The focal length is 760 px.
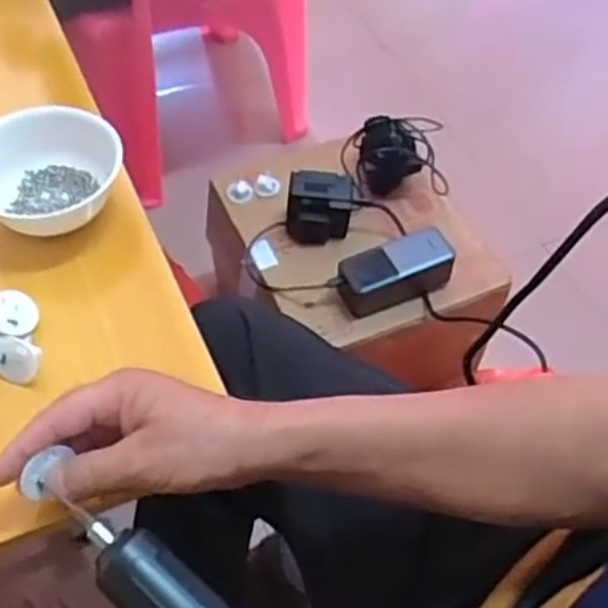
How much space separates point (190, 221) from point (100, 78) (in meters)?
0.255

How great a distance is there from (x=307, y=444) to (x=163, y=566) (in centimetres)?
9.6

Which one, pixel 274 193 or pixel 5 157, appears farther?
pixel 274 193

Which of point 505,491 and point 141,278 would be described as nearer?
point 505,491

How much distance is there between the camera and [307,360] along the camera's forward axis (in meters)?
0.628

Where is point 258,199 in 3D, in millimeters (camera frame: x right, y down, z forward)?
(-59, -133, 954)

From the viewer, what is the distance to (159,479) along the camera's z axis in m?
0.398

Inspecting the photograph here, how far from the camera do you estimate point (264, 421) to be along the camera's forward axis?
41.6 cm

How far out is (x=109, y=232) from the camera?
0.570m

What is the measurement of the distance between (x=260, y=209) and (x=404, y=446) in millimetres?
572

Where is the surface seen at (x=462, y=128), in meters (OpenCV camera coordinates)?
(0.329, -0.368, 1.565)

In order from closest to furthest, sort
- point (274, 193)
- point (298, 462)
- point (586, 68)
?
point (298, 462) → point (274, 193) → point (586, 68)

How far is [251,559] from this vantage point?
88.3cm

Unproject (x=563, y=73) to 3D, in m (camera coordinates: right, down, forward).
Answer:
(0.564, -0.503, 1.637)

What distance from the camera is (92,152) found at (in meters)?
0.585

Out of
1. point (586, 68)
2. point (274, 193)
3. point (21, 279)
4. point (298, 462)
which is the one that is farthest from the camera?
point (586, 68)

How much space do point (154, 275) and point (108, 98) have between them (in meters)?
0.598

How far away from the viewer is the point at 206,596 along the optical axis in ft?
1.234

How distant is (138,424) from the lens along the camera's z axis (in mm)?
407

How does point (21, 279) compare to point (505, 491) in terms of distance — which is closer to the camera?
point (505, 491)

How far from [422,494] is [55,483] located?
0.664ft

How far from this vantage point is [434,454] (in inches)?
16.44

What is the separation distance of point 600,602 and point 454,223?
62.5 cm
